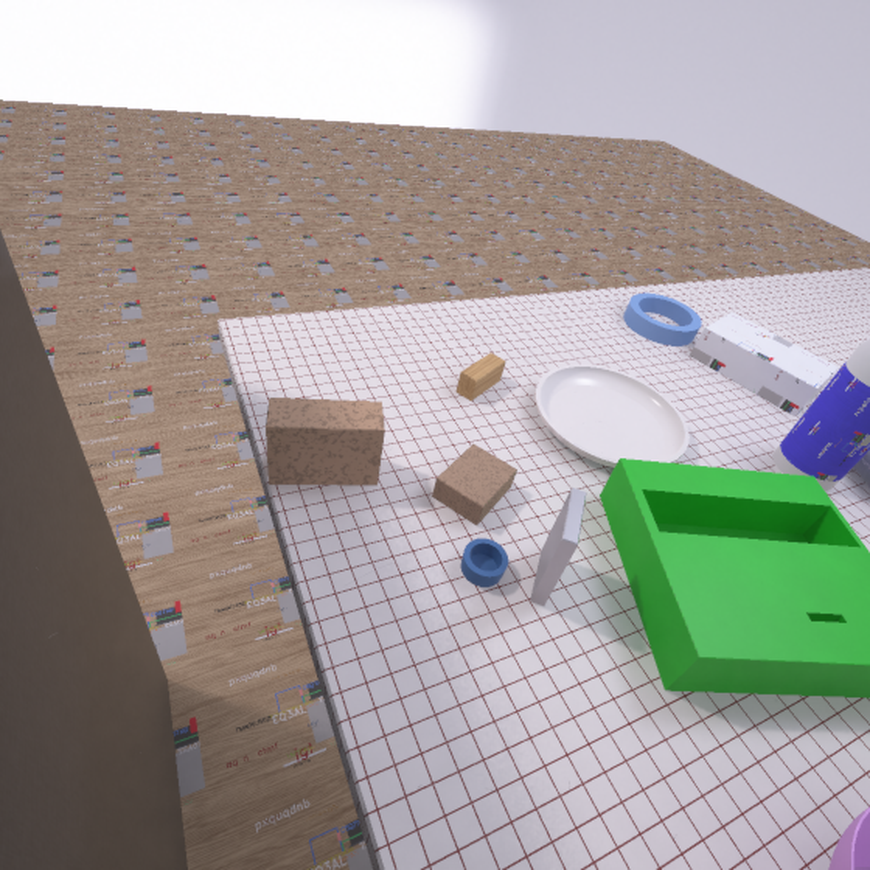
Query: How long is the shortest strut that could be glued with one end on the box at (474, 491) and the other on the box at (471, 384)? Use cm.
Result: 9.1
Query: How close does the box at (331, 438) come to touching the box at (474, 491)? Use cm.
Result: 4.8
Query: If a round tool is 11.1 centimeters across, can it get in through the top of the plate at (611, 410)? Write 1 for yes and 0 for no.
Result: 1
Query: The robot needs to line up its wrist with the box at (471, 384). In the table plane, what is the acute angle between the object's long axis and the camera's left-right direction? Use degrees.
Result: 51
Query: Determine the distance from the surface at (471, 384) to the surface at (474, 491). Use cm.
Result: 15.4
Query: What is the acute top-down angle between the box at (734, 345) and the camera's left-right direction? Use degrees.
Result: 48
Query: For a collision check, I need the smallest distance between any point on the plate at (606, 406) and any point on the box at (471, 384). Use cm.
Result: 4.1
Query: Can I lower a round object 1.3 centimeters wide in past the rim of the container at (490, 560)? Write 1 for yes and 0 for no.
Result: 1
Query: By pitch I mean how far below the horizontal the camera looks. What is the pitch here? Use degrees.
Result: 42
